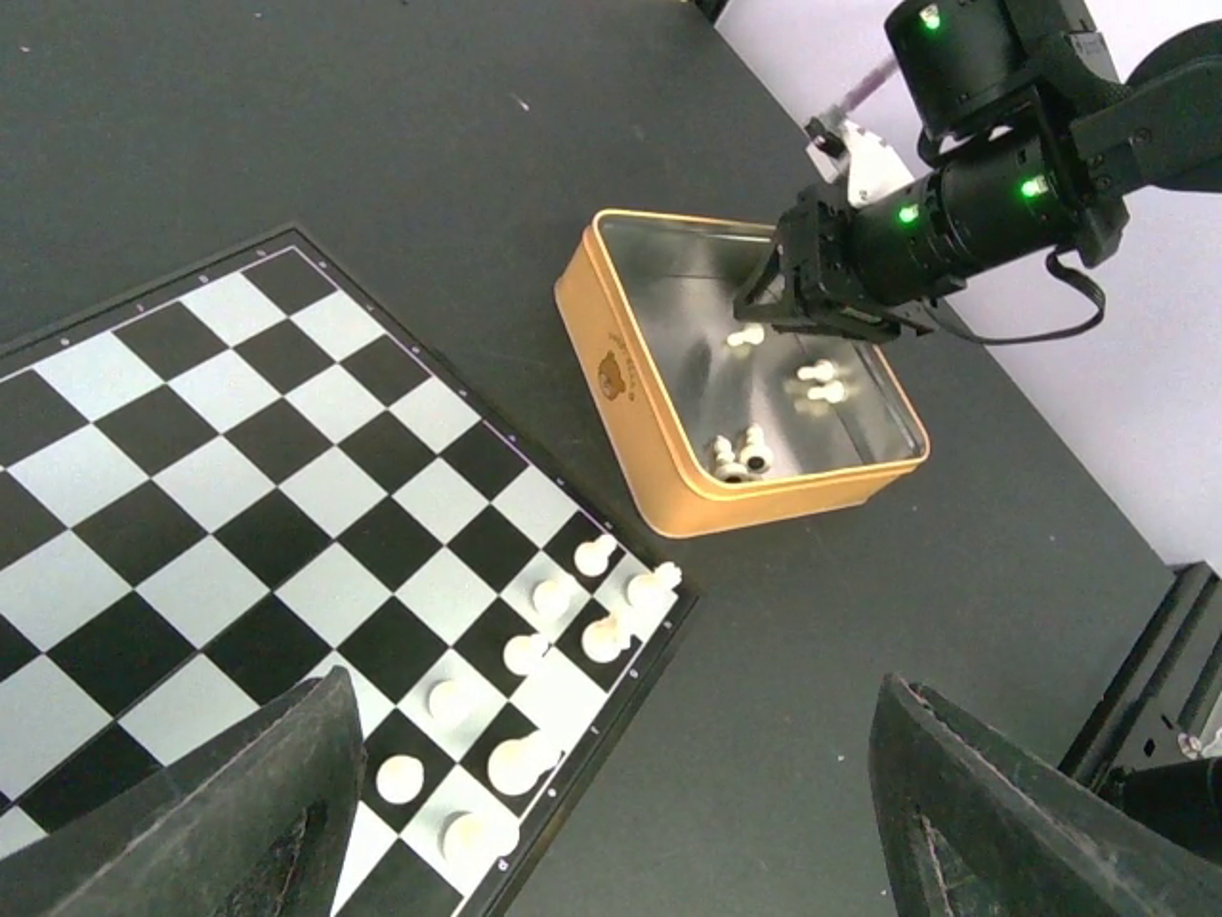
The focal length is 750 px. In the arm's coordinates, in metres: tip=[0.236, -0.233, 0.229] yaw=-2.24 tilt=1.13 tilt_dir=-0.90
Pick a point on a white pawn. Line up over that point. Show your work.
White pawn: at (592, 558)
Spot straight below the gripper: (352, 885)
Error right in the image ~ 0.077 m
Error up in the image ~ 0.136 m
Image right, in the arm's axes = (cos(yaw), sin(yaw)) = (cos(-2.24), sin(-2.24)) = (-0.620, -0.784)
Image up, in the arm's axes = (-sin(yaw), cos(yaw)) = (0.784, -0.620)
Move = error right * image right + error up * image up = 0.077 * (-0.620, -0.784) + 0.136 * (0.784, -0.620) = (0.059, -0.145) m
Target = tip + move = (0.236, -0.233) + (0.059, -0.145) = (0.295, -0.378) m
Length of the move = sqrt(0.059**2 + (-0.145)**2) = 0.157 m
Lined up already (within 0.02 m)? 0.157 >= 0.02, so no
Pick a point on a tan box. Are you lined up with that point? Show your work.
Tan box: at (646, 287)
Spot straight below the gripper: (352, 885)
Error right in the image ~ 0.114 m
Error up in the image ~ 0.351 m
Image right, in the arm's axes = (cos(yaw), sin(yaw)) = (cos(-2.24), sin(-2.24)) = (-0.620, -0.784)
Image up, in the arm's axes = (-sin(yaw), cos(yaw)) = (0.784, -0.620)
Move = error right * image right + error up * image up = 0.114 * (-0.620, -0.784) + 0.351 * (0.784, -0.620) = (0.205, -0.307) m
Target = tip + move = (0.236, -0.233) + (0.205, -0.307) = (0.441, -0.540) m
Length of the move = sqrt(0.205**2 + (-0.307)**2) = 0.369 m
Lined up (within 0.02 m)? 0.369 >= 0.02, so no
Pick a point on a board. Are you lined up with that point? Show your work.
Board: at (260, 495)
Spot straight below the gripper: (352, 885)
Error right in the image ~ -0.065 m
Error up in the image ~ 0.132 m
Image right, in the arm's axes = (cos(yaw), sin(yaw)) = (cos(-2.24), sin(-2.24)) = (-0.620, -0.784)
Image up, in the arm's axes = (-sin(yaw), cos(yaw)) = (0.784, -0.620)
Move = error right * image right + error up * image up = -0.065 * (-0.620, -0.784) + 0.132 * (0.784, -0.620) = (0.144, -0.031) m
Target = tip + move = (0.236, -0.233) + (0.144, -0.031) = (0.380, -0.264) m
Length of the move = sqrt(0.144**2 + (-0.031)**2) = 0.147 m
Lined up (within 0.02 m)? 0.147 >= 0.02, so no
